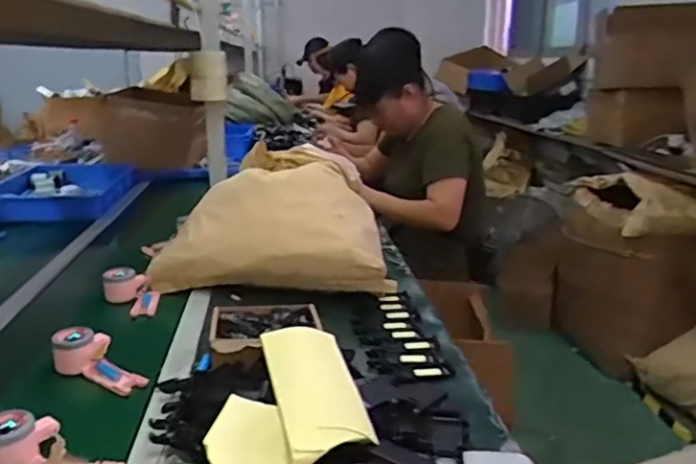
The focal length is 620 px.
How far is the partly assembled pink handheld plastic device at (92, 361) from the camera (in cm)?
86.4
